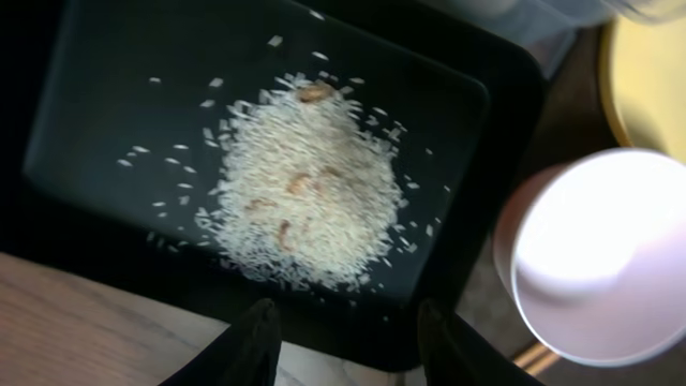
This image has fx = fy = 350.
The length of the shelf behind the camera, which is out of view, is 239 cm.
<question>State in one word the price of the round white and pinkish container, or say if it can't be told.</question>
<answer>Unknown</answer>
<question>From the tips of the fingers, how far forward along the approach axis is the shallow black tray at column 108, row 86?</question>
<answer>approx. 13.5 centimeters</answer>
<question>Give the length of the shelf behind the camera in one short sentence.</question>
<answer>The shelf behind the camera is 239 cm long.</answer>
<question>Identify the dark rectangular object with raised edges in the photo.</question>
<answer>It is a black tray.</answer>
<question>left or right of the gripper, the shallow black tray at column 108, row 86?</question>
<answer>left</answer>
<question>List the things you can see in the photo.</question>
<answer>In view are a black tray, a heap of white rice-like grains with a few brownish pieces, a white and pinkish cup or bowl, part of a yellow object, a clear object, a wooden surface and two dark gripper fingers.</answer>
